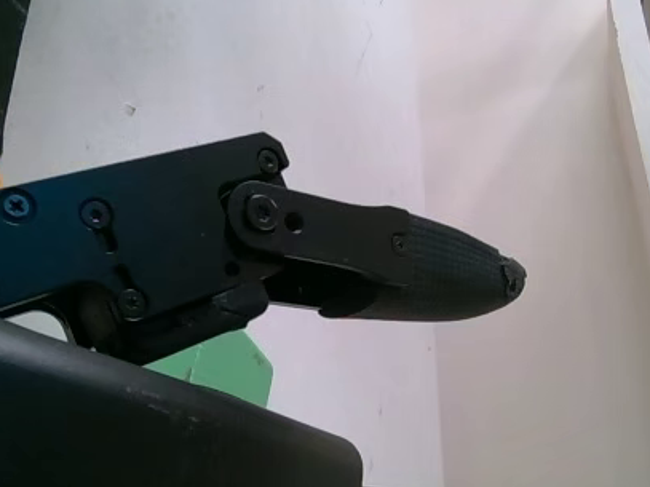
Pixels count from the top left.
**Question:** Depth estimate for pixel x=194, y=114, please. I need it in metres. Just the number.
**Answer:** 0.329

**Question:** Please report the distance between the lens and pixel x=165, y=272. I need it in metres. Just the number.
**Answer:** 0.084

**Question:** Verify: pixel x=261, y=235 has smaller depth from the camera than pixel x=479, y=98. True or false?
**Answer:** True

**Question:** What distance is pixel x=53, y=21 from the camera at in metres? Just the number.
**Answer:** 0.245

